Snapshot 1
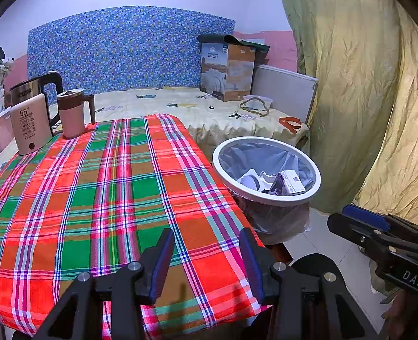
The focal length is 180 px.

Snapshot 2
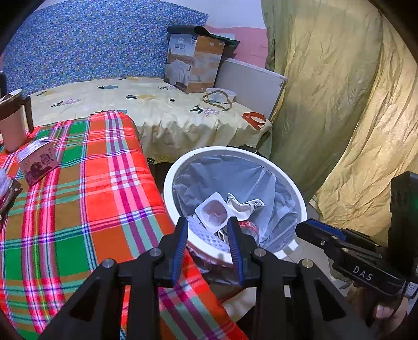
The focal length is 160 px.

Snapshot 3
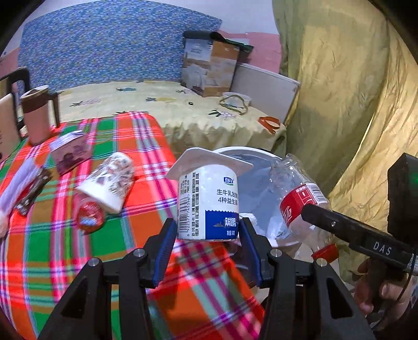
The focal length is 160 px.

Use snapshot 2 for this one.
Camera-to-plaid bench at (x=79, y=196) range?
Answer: Maybe 17 centimeters.
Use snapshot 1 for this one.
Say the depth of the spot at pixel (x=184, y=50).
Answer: Close to 135 centimeters.
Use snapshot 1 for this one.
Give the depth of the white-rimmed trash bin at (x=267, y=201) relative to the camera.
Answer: Roughly 27 centimeters.
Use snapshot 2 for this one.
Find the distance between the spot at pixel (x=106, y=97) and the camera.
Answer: 69 centimeters.
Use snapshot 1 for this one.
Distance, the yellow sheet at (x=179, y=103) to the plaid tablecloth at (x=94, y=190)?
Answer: I'd say 96 centimeters.
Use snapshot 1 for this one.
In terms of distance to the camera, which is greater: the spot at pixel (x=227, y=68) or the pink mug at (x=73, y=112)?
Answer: The spot at pixel (x=227, y=68) is further.
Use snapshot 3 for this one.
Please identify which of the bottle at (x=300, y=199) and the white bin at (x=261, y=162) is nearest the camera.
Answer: The bottle is closer to the camera.
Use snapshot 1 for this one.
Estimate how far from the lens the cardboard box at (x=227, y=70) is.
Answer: 121 centimeters.
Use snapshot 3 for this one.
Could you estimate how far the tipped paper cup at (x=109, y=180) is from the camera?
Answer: I'd say 17 centimeters.
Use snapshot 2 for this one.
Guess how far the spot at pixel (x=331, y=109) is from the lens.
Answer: Depth: 63 centimeters.
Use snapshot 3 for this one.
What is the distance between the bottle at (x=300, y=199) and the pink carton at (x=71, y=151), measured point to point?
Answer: roughly 34 centimeters
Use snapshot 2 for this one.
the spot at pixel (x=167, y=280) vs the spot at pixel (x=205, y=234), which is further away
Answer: Probably the spot at pixel (x=205, y=234).
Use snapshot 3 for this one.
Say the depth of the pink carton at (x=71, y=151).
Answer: It's 19 centimeters away.
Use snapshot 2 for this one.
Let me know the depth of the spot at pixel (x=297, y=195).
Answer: 26 centimeters from the camera.
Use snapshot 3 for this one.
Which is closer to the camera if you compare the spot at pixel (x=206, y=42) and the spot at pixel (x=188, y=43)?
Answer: That's the spot at pixel (x=206, y=42).
